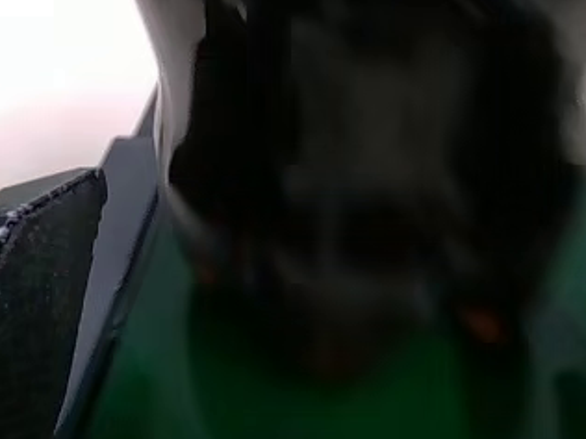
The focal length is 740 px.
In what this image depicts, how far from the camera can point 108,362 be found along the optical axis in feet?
0.36

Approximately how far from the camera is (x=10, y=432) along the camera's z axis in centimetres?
7.3

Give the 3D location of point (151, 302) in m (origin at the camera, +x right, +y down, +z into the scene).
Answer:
(-0.022, 0.013, 0.117)

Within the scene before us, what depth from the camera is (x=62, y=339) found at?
0.287 ft

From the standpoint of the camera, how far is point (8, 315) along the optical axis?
0.232ft

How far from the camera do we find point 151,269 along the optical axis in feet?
0.40

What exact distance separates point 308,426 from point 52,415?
0.03 m

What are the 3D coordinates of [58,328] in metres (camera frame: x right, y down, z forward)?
(-0.027, 0.012, 0.086)

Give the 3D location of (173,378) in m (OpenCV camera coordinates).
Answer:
(-0.017, 0.023, 0.107)

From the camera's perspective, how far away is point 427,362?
10.5cm

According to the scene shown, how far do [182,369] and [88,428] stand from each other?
15 millimetres

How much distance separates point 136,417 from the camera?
0.10 m

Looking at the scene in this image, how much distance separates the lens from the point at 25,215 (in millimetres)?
75

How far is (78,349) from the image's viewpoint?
112 millimetres
